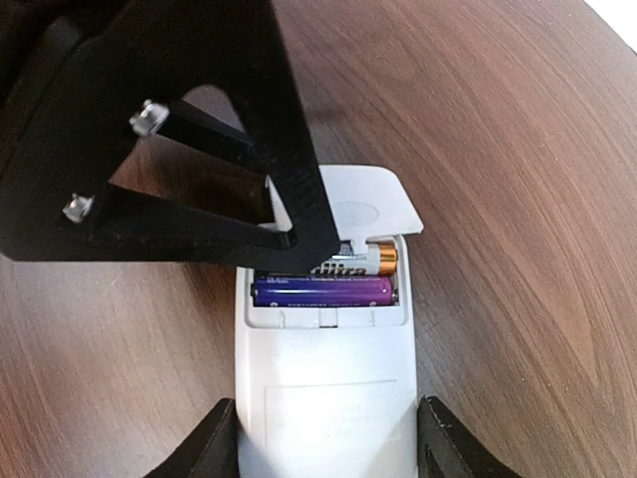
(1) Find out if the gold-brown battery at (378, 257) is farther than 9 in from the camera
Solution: no
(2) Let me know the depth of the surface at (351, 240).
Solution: 10.3 cm from the camera.
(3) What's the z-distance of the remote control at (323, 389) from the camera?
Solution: Estimated at 8.6 cm.
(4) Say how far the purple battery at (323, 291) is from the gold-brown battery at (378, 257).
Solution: Just about 2.0 cm.
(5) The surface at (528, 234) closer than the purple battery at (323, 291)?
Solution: no
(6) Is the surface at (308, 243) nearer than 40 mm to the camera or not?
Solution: no
